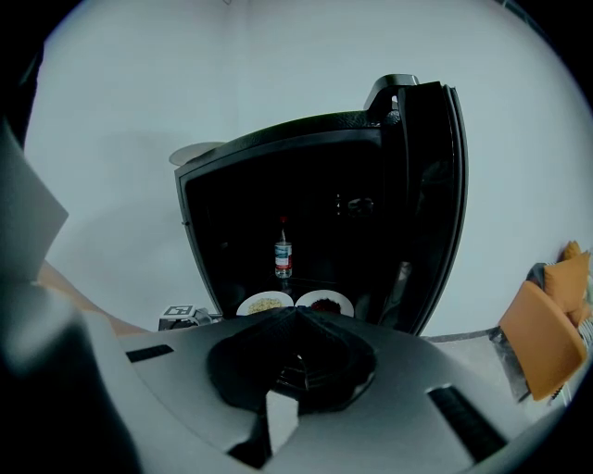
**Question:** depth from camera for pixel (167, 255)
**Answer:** 41.1 cm.

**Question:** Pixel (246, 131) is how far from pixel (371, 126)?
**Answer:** 62.7 cm.

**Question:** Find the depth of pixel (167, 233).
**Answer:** 41.1 cm.

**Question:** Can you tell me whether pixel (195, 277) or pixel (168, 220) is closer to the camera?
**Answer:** Pixel (168, 220).

